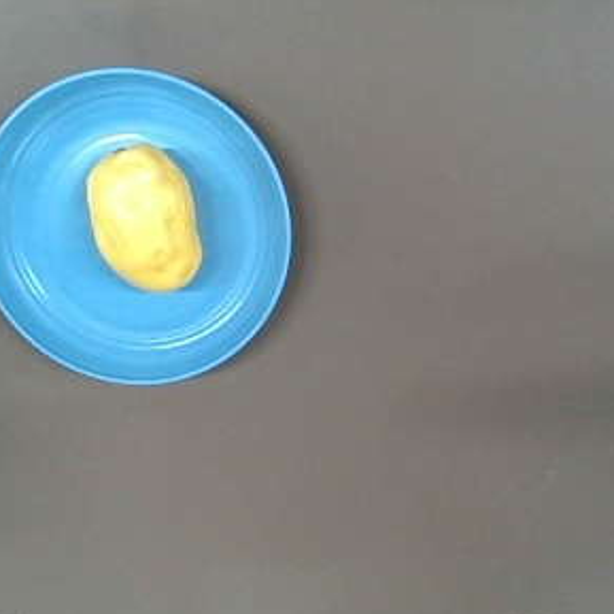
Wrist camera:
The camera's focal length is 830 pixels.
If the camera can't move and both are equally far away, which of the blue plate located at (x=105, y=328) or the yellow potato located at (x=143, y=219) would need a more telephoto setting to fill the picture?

the yellow potato

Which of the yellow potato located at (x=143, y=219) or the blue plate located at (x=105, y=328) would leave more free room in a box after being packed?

the yellow potato

